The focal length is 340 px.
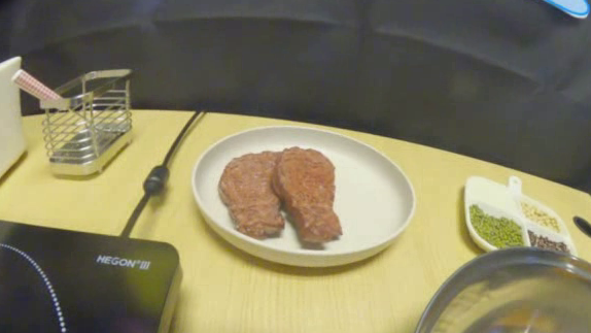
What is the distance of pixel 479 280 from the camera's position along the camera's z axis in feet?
0.569

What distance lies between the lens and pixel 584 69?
0.433 m

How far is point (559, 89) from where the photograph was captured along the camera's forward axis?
0.466 metres

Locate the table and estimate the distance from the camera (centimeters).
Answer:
[267, 326], 19.7 centimeters

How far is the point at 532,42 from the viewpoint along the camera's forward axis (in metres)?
0.427

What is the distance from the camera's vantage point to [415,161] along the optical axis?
0.465 metres

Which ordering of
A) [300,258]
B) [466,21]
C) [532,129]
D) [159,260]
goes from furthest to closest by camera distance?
[532,129], [466,21], [300,258], [159,260]

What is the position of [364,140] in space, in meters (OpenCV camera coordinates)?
(0.103, -0.046, 0.497)

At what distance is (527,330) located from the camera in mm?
183

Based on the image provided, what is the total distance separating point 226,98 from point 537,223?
50.9 cm

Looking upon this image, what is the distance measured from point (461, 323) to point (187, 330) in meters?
0.188

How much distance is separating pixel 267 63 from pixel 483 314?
0.464 metres

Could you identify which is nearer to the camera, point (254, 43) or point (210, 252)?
point (210, 252)

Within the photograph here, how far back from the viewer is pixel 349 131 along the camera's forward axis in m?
0.515

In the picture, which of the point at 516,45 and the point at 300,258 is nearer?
the point at 300,258

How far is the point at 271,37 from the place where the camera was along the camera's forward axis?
46.3 cm

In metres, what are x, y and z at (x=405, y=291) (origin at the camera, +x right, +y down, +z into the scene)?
(0.087, 0.114, 0.237)

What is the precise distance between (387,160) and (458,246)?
13.9 cm

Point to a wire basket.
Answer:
(87, 120)

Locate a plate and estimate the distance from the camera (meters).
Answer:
[370, 202], 0.331 meters
